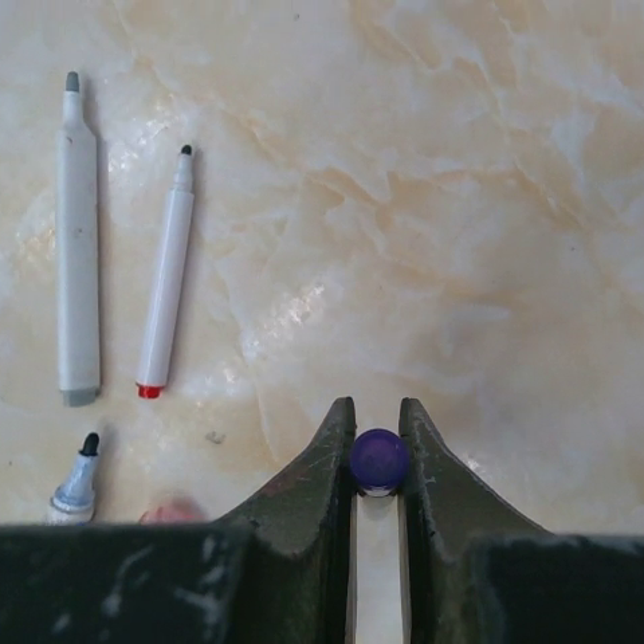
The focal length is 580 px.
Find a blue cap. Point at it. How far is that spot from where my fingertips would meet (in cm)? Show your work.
Where the fingertips would meet: at (383, 406), depth ≈ 14.9 cm
Blue cap: at (380, 456), depth ≈ 10.4 cm
Forward = object depth - fingertip depth = 10.4 - 14.9 = -4.5 cm
Right of the fingertips ≈ 0.1 cm
Down from the fingertips ≈ 0.3 cm
Straight-line distance = √(forward² + right² + down²) = √((-4.5)² + 0.1² + 0.3²) = 4.5 cm
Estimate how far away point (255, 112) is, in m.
0.19
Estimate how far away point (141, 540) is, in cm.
3.3
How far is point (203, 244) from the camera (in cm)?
19.9
